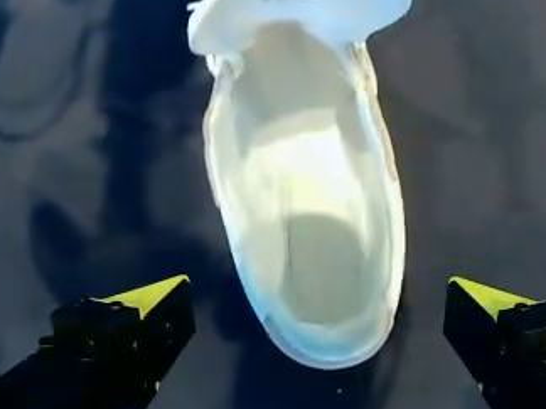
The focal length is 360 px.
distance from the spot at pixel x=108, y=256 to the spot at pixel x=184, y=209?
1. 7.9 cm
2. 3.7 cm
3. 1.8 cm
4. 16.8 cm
1.
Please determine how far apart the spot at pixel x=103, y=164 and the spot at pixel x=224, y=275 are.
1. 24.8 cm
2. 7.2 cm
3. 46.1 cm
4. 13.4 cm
4.
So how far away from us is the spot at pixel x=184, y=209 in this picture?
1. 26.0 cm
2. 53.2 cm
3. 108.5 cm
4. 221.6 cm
1.
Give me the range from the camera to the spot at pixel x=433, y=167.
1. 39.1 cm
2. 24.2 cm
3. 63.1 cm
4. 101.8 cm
2.
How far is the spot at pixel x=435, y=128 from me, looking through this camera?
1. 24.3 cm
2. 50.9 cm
1.
